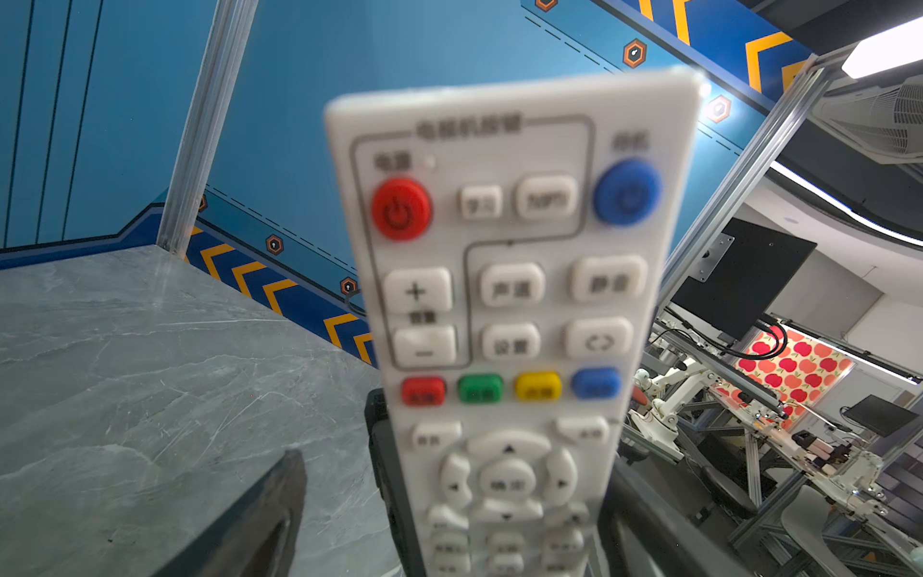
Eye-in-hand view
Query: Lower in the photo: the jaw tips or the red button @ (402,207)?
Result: The jaw tips.
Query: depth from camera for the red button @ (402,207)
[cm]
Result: 4.5 cm.
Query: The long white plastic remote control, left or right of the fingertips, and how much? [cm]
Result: 0.9 cm right.
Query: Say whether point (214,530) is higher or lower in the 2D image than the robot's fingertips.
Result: Lower.
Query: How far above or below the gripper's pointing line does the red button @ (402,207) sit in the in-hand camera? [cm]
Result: 7.6 cm up.
